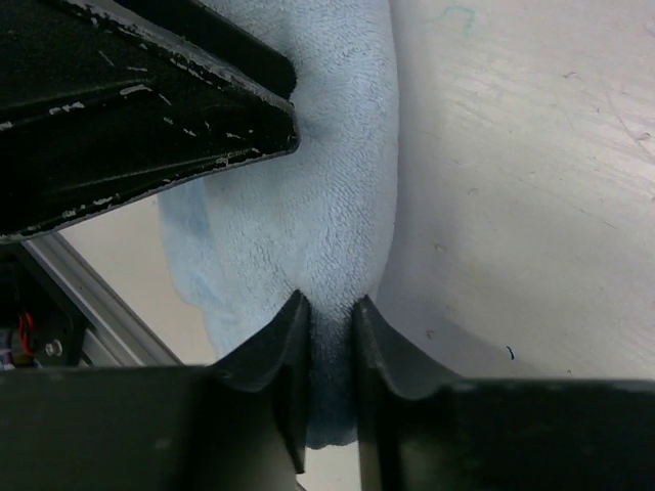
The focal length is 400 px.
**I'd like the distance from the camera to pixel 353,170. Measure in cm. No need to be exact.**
Close to 13 cm.

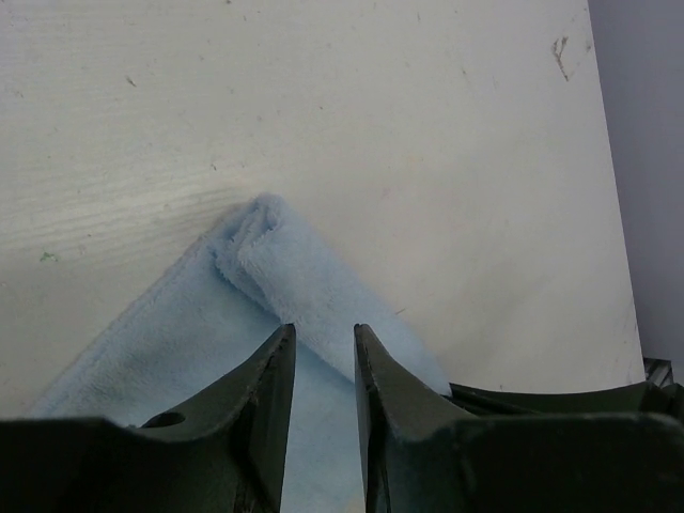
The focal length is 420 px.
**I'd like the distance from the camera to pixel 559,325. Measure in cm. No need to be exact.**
Close to 43 cm.

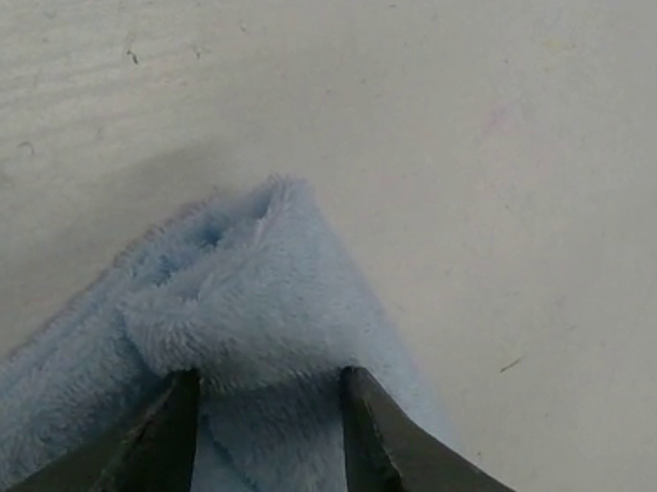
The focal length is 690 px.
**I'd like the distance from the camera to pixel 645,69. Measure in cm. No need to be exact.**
Close to 27 cm.

